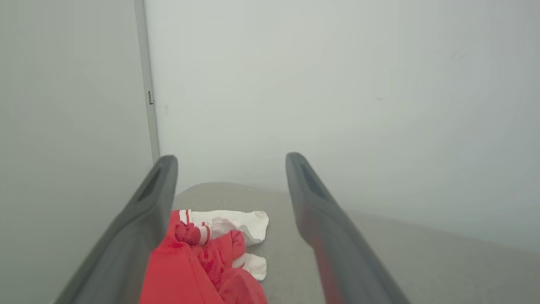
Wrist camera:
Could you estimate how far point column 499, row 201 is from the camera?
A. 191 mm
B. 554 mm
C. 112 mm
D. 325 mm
B
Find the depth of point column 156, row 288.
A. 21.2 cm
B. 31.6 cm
A
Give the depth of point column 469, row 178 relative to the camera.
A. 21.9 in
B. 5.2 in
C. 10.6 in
A
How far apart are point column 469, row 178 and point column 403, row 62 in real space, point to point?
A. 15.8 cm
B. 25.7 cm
B
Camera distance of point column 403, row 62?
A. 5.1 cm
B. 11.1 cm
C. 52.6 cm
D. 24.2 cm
C
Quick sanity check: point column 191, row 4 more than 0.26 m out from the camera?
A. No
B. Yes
B
